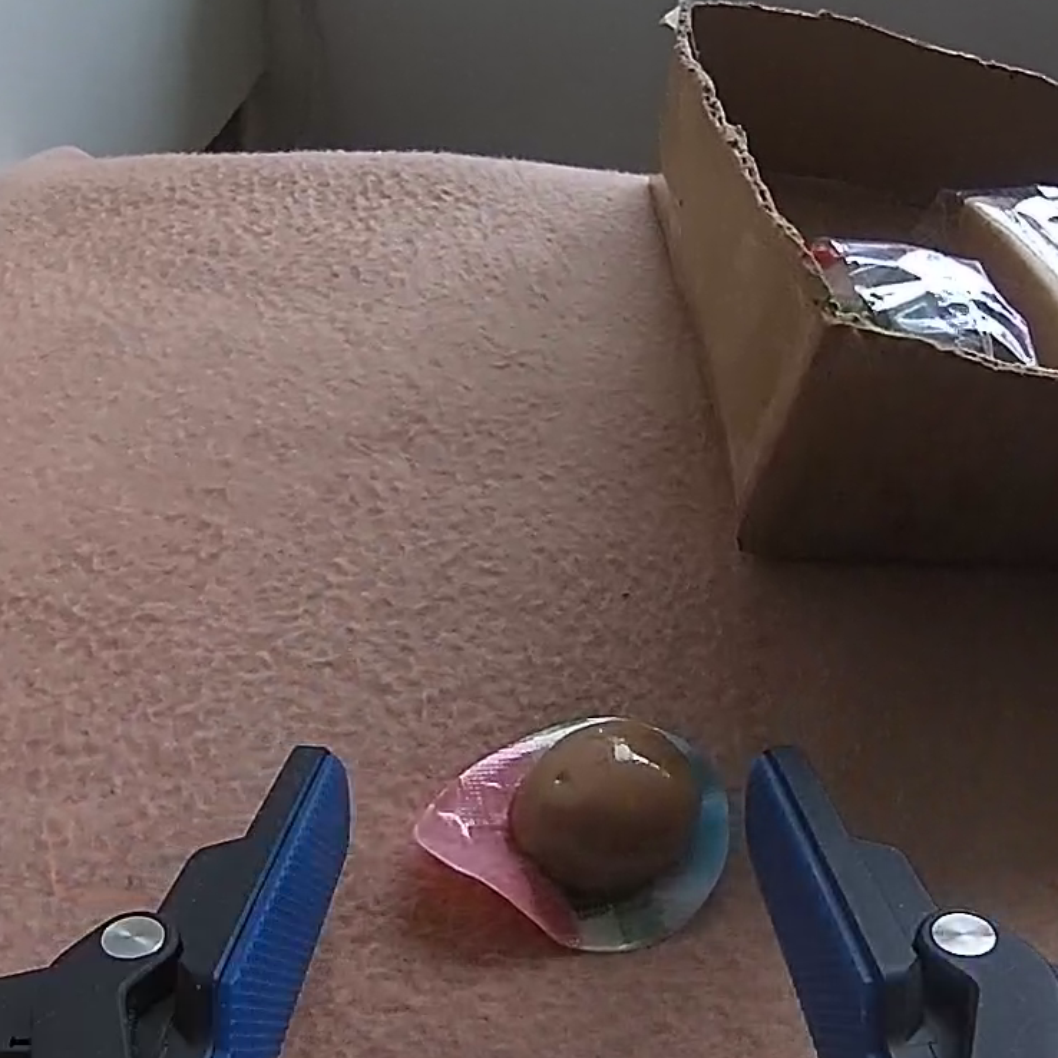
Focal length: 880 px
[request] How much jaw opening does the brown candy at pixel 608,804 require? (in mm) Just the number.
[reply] 29
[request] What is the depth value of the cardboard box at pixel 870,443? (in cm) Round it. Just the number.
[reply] 14
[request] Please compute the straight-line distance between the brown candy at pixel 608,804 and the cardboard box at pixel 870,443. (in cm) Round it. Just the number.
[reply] 7
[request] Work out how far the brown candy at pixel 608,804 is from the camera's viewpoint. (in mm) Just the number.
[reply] 126
